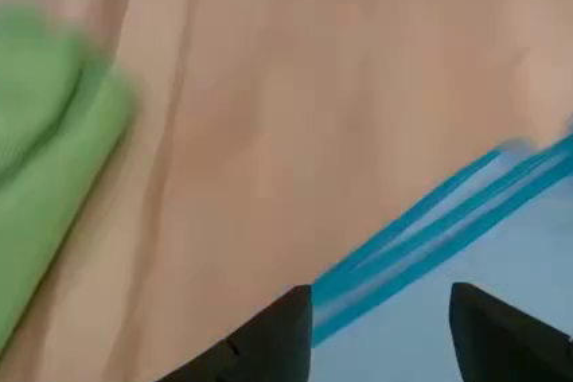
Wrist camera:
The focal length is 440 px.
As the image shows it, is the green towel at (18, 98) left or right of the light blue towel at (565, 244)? left
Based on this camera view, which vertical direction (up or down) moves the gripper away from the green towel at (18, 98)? down
